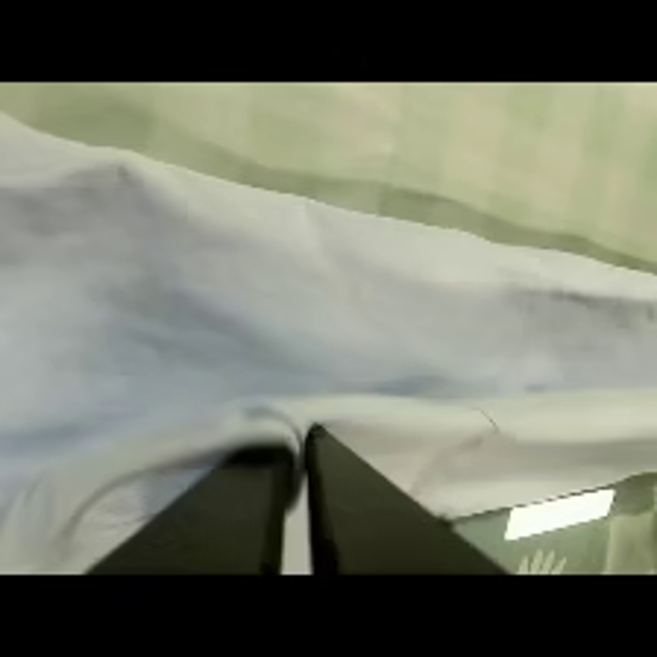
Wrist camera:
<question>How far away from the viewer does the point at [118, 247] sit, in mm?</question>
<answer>242 mm</answer>
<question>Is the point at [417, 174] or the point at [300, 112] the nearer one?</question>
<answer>The point at [300, 112]</answer>
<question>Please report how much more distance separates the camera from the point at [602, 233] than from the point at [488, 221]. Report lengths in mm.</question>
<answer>73 mm</answer>
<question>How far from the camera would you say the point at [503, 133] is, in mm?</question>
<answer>357 mm</answer>
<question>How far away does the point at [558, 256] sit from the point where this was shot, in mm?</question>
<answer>410 mm</answer>
